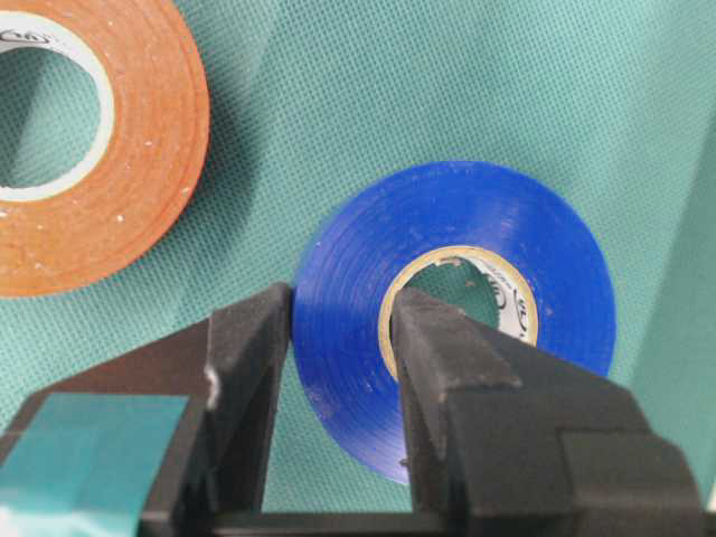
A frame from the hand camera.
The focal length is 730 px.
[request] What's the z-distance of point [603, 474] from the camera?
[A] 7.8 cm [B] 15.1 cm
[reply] A
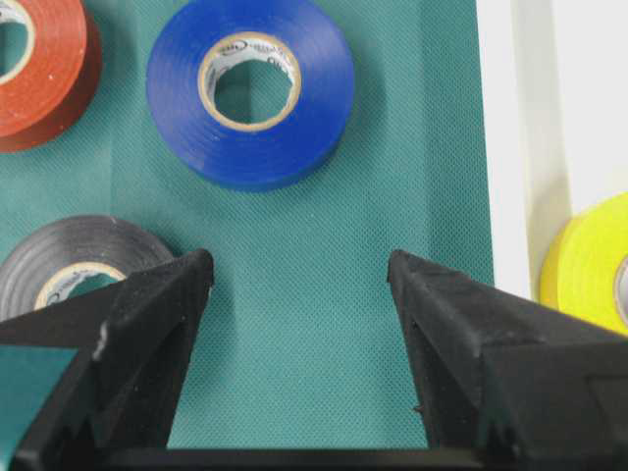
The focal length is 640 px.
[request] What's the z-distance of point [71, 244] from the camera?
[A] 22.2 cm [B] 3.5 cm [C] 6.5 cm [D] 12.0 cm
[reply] A
